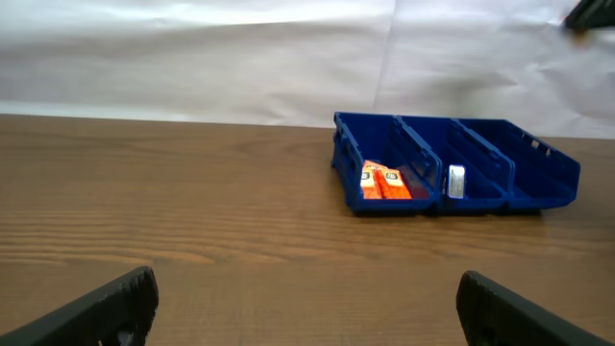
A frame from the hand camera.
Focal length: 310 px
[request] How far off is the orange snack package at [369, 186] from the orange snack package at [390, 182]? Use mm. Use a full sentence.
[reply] Going straight from the orange snack package at [390, 182] to the orange snack package at [369, 186] covers 35mm.
